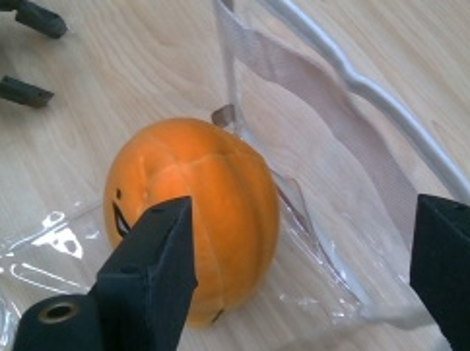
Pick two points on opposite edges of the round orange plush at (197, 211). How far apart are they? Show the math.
Physical size ≈ 11.3 cm
Edge pixels: (131, 142), (260, 278)
Size in the image = √((260 - 131)² + (278 - 142)²) = 187 px
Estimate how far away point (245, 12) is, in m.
0.429
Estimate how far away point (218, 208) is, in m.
0.226
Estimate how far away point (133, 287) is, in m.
0.068
